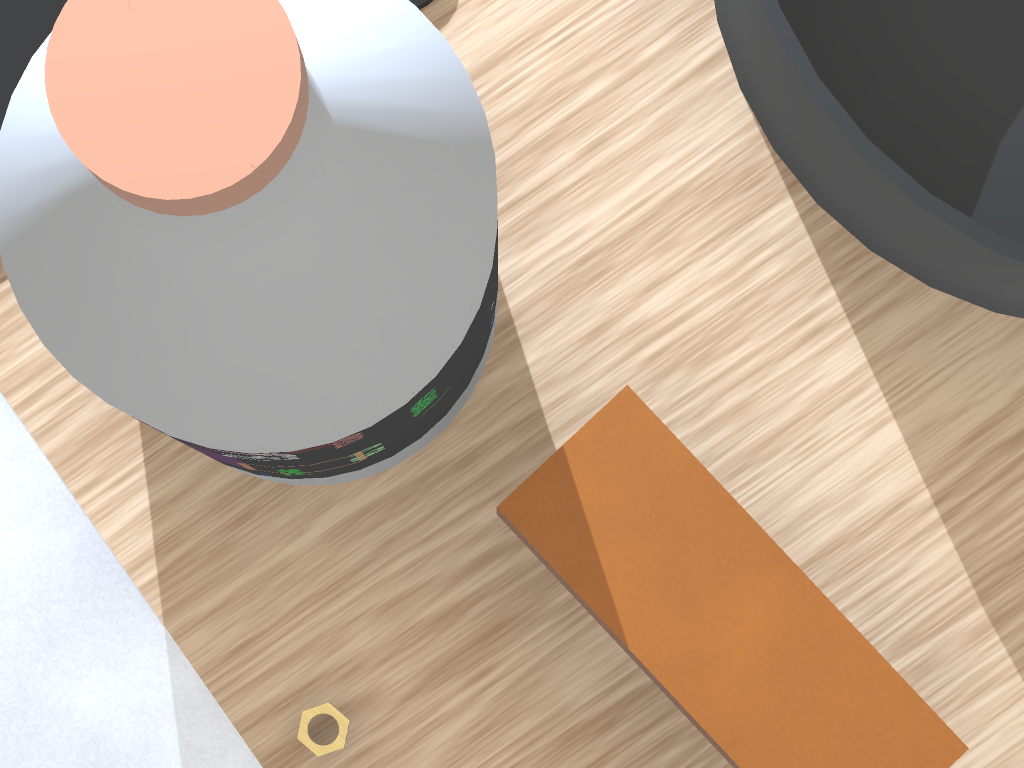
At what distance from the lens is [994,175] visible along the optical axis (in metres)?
0.700

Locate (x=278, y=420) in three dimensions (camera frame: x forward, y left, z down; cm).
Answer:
(50.8, 3.5, 0.5)

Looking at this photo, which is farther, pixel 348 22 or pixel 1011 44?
pixel 1011 44

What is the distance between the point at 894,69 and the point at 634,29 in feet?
0.177

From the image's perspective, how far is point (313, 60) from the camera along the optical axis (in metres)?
0.470

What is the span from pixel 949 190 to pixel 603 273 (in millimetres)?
72

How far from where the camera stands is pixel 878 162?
60.8 centimetres

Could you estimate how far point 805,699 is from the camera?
2.126 ft

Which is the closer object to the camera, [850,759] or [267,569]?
[850,759]

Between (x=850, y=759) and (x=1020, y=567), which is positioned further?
(x=1020, y=567)

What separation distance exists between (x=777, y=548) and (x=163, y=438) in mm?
133

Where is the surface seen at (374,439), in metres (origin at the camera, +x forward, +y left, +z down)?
(0.585, 0.023, 0.009)

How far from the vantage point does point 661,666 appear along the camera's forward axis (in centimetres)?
64.8

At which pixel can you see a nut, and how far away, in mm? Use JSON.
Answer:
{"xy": [310, 741], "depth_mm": 691}

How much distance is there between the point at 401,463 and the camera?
2.296 feet

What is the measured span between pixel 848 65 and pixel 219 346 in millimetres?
249

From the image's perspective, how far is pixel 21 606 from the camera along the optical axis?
2.290ft

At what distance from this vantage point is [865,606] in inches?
27.49
